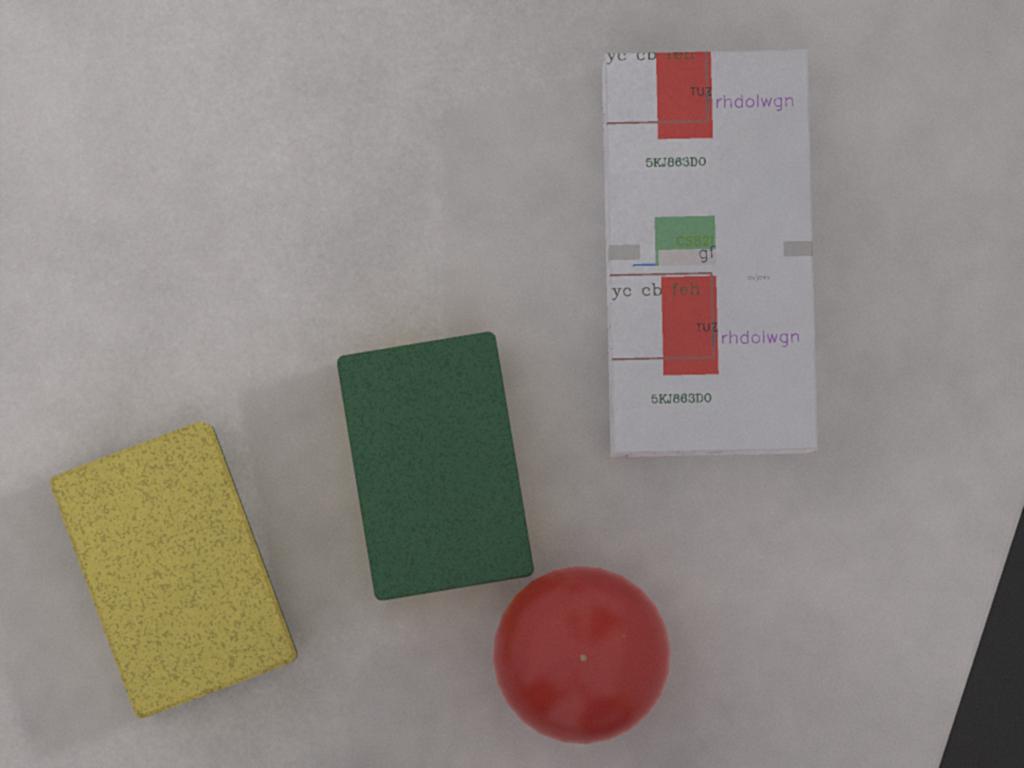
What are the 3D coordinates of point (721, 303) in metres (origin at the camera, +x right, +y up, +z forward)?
(0.088, 0.034, 1.480)

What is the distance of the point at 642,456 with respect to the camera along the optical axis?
5.022 ft

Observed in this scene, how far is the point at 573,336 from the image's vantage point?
1.538m

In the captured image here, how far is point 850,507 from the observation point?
1534mm

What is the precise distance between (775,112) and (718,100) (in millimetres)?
25

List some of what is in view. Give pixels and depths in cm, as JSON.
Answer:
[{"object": "sponge", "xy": [435, 466], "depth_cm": 150.2}]

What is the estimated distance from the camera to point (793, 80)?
1.484 metres

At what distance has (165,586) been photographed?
4.918ft

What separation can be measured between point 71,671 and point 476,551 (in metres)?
0.188

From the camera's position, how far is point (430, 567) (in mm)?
1500

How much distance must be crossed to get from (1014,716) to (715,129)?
106.6cm

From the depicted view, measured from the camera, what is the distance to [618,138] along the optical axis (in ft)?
4.866

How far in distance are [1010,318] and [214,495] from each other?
1.168 ft

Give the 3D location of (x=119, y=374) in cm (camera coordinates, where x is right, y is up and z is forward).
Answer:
(-17.2, 0.4, 153.8)

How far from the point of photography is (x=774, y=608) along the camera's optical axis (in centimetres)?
153.3
